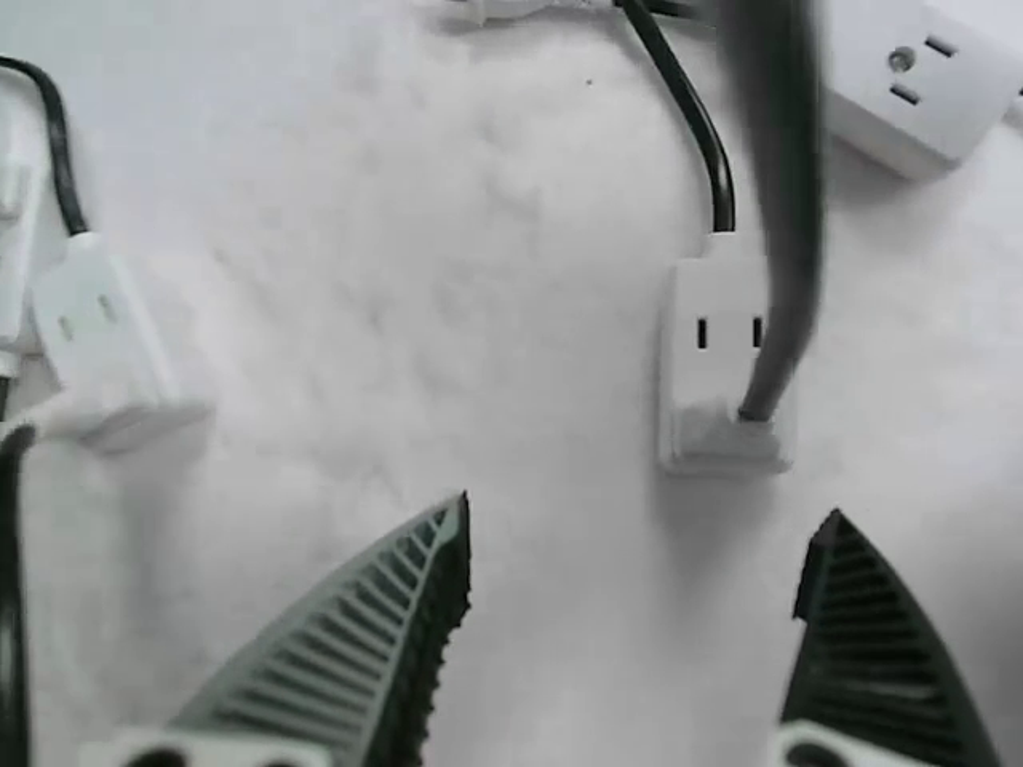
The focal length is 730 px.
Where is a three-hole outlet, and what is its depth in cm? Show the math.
Pixel: (918, 82)
Endpoints: (824, 41), (991, 130)
Span in pixels = √((991 - 824)² + (130 - 41)²) = 189 px
Actual span ≈ 4.1 cm
Depth = focal length · actual span / span in pixels = 730 · 4.1 / 189 = 15.8 cm
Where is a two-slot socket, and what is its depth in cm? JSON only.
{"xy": [723, 376], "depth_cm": 16.0}
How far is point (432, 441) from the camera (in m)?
0.178
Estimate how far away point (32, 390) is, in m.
0.195
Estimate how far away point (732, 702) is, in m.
0.167
